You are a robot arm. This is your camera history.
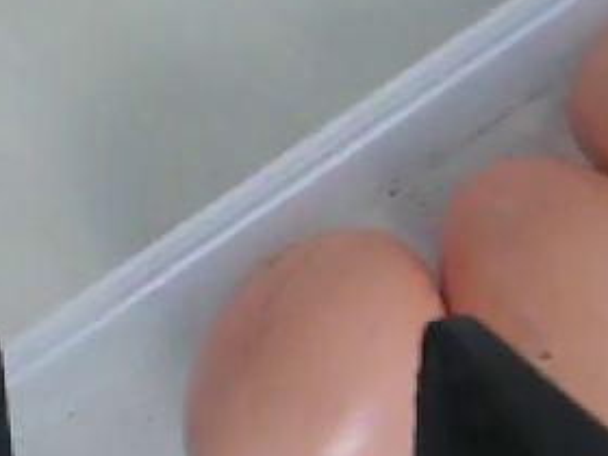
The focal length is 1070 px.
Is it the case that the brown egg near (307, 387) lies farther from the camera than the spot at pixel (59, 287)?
No.
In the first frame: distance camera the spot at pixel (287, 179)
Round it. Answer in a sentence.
The estimated depth of the spot at pixel (287, 179) from the camera is 24 cm.
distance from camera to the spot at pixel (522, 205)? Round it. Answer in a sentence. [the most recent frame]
The camera sees the spot at pixel (522, 205) at a depth of 19 cm.
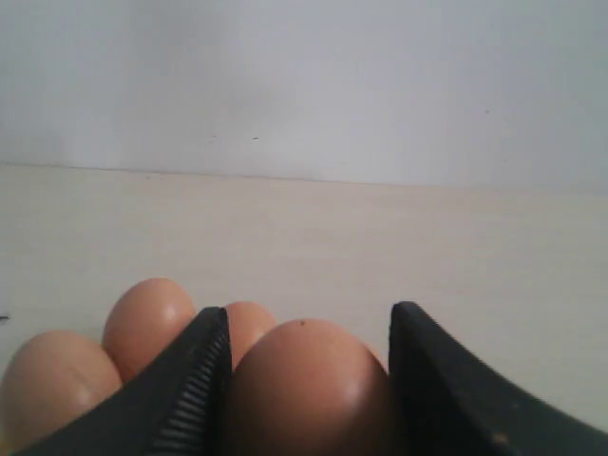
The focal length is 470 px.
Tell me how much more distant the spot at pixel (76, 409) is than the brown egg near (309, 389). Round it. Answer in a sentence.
The depth offset of the spot at pixel (76, 409) relative to the brown egg near (309, 389) is 8 cm.
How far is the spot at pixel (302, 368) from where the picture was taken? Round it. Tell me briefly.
The depth of the spot at pixel (302, 368) is 9 cm.
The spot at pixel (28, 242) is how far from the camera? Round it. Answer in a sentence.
Judging by eye, the spot at pixel (28, 242) is 36 cm from the camera.
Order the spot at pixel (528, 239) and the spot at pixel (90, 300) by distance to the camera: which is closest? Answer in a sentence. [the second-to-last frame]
Depth-wise, of the spot at pixel (528, 239) and the spot at pixel (90, 300), the nearer is the spot at pixel (528, 239).
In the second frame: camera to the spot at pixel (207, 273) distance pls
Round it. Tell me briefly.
The spot at pixel (207, 273) sits 34 cm from the camera.
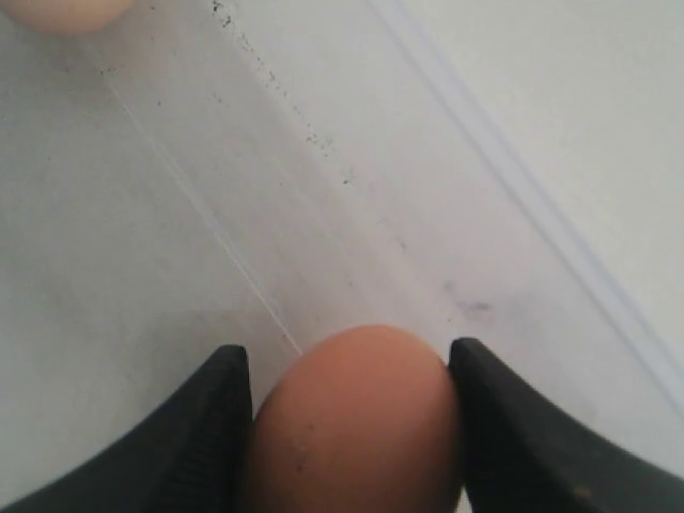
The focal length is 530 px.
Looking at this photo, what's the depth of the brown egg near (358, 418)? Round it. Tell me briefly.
The depth of the brown egg near (358, 418) is 8 cm.
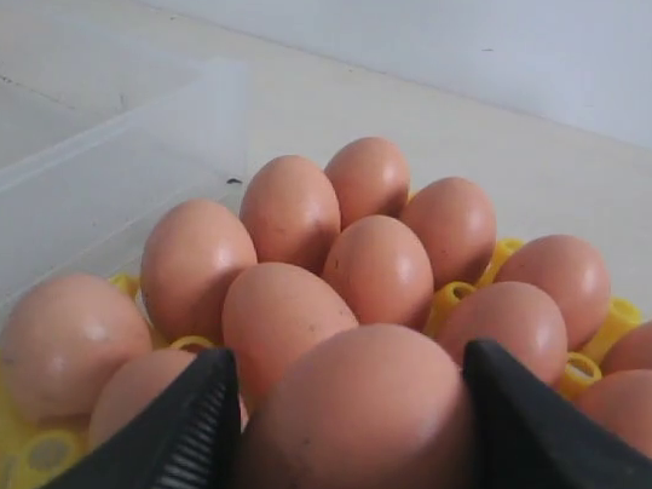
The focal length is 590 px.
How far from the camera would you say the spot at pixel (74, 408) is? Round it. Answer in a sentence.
From the viewpoint of this photo, the spot at pixel (74, 408) is 16 cm away.
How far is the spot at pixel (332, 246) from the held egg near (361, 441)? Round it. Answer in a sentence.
The estimated distance from the held egg near (361, 441) to the spot at pixel (332, 246) is 15 cm.
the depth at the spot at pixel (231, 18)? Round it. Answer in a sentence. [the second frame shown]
From the lens, the spot at pixel (231, 18) is about 39 cm away.
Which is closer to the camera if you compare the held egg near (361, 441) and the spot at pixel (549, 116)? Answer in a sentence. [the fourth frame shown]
Checking the held egg near (361, 441) against the spot at pixel (549, 116), the one with less depth is the held egg near (361, 441).
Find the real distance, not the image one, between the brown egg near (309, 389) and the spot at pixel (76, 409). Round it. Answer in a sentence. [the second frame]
Measured point to point, the brown egg near (309, 389) and the spot at pixel (76, 409) are 12 cm apart.
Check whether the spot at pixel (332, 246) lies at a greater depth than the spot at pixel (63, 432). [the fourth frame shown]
Yes.
